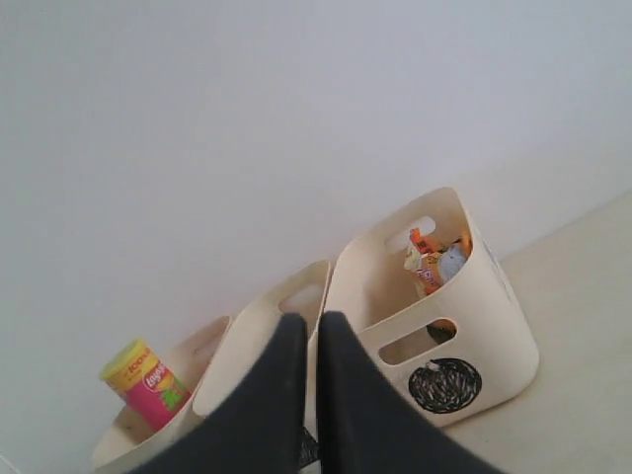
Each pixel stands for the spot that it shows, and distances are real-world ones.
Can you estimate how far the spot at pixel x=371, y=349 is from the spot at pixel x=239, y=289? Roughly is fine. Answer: Somewhere around 13 inches.
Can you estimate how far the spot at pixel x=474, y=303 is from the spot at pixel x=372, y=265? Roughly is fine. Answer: Somewhere around 10 inches.
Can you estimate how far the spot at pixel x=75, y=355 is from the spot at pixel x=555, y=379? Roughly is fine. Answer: Somewhere around 29 inches.
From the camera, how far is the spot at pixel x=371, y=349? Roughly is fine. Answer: Its depth is about 18 inches.
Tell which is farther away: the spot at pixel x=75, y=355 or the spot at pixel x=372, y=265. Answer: That's the spot at pixel x=75, y=355.
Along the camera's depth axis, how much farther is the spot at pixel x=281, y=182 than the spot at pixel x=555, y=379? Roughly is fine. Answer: 8 inches farther.
